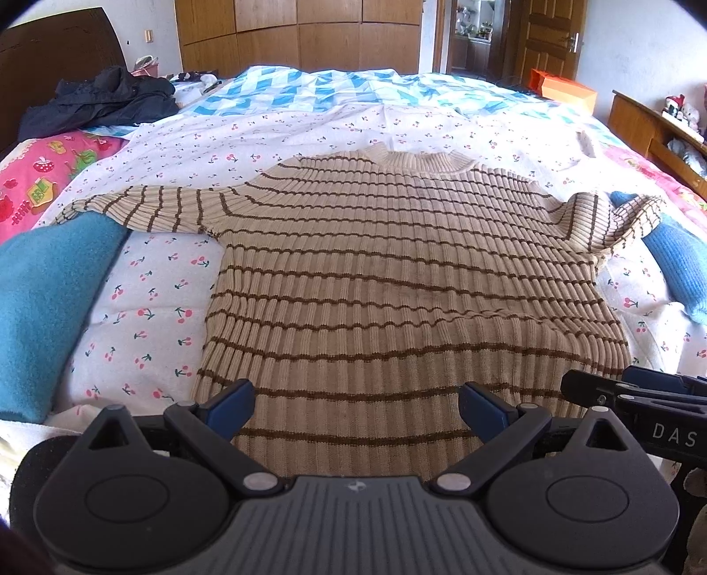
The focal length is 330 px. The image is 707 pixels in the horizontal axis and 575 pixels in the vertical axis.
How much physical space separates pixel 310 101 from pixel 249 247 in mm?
586

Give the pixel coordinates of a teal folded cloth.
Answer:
(49, 301)

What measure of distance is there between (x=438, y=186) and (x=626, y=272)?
0.249 m

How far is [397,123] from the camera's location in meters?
0.510

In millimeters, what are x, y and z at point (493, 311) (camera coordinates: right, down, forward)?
(107, 4, 240)

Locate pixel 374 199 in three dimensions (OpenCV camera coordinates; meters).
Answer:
(0.021, -0.116, 0.345)

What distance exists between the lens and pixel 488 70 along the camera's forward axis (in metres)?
3.156

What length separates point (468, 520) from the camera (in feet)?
0.154

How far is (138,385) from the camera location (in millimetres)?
194

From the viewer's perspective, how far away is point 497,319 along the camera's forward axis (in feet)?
0.680

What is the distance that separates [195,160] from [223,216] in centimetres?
20.0

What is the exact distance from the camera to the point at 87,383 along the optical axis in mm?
197

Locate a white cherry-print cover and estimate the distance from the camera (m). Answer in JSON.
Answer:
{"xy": [146, 301], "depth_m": 0.250}

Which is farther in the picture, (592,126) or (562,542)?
(592,126)

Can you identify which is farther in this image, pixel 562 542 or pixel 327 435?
pixel 327 435

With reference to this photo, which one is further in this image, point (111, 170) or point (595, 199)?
point (111, 170)

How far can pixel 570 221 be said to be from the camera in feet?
1.038

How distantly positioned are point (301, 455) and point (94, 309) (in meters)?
0.253

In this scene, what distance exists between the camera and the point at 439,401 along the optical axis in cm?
18.6
